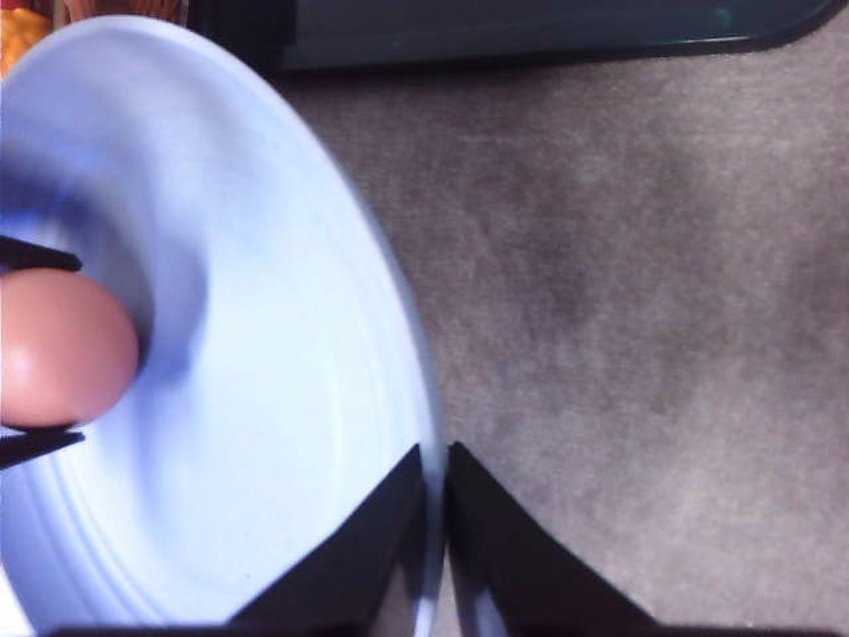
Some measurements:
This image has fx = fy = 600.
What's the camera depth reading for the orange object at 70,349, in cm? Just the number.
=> 16.2
